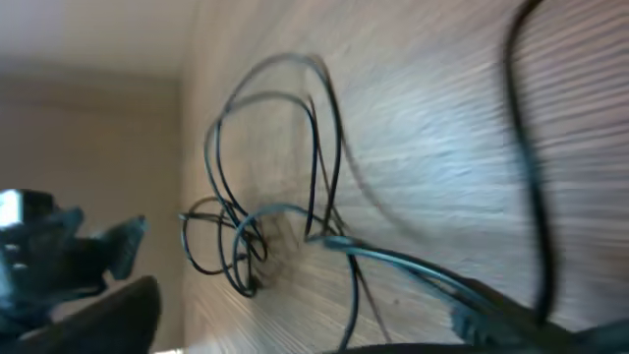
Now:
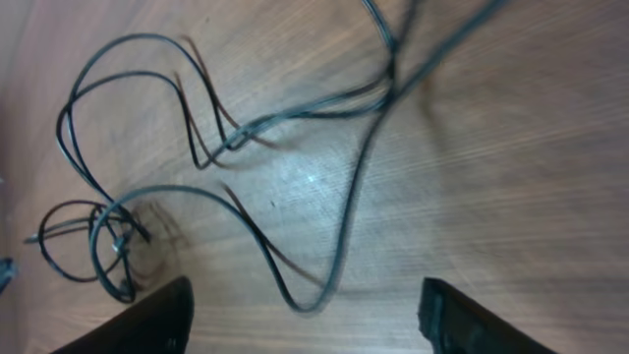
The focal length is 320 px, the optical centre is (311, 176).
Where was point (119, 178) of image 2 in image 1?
[250, 184]
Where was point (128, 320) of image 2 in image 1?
on the gripper
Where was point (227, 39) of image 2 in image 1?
[369, 80]
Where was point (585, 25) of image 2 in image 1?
out of view
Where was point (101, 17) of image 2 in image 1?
[250, 18]
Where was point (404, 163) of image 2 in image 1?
out of view
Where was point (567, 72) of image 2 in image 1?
out of view
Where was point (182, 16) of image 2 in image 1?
[322, 36]
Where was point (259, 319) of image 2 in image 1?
out of view
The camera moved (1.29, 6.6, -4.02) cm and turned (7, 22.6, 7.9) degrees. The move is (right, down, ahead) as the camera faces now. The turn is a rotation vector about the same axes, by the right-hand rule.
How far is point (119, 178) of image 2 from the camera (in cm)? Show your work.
Same point in image 1: (250, 184)
Lens distortion: small
With the camera's turn undone = (250, 184) rotated by (-7, -22.6, -7.9) degrees = (104, 249)
Parallax in y = 249 - 178 = 71 px
Pixels from centre = 249 - 176 = 73 px
Depth = (focal length × move down - pixels from centre × move ahead) / parallax = (320 × 6.6 - 73 × (-4.02)) / 71 = (2112 - (-293.46)) / 71 = 2405.46 / 71 = 33.9 cm
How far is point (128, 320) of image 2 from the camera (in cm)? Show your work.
Same point in image 1: it moves with the camera, so can't triangulate
Estimated depth ≈ 6.6 cm
